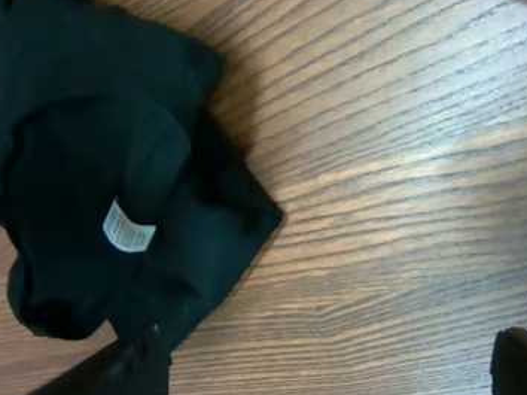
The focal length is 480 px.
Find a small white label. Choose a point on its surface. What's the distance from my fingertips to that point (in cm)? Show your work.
Where the fingertips would meet: pixel (328, 353), depth ≈ 9.5 cm
Small white label: pixel (130, 236), depth ≈ 28.1 cm
Forward = object depth - fingertip depth = 28.1 - 9.5 = 18.6 cm
Right of the fingertips ≈ -11.6 cm
Down from the fingertips ≈ 0.1 cm
Distance = √(forward² + right² + down²) = √(18.6² + (-11.6)² + 0.1²) = 21.9 cm
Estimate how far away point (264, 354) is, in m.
0.306
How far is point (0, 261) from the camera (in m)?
0.393
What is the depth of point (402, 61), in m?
0.246
